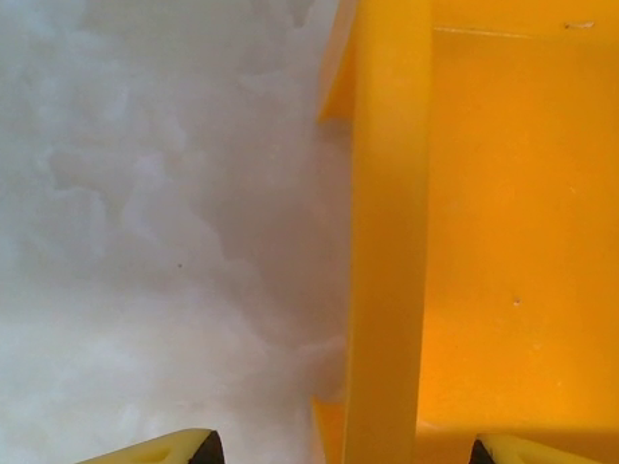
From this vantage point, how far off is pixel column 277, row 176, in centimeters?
It's about 15.2 cm away.
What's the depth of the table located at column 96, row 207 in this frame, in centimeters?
Depth: 14.8 cm.
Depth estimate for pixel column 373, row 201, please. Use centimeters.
6.9 cm.
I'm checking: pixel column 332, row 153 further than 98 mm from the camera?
yep
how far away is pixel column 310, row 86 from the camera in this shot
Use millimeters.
Close to 154 mm.
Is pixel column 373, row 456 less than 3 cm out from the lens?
nope
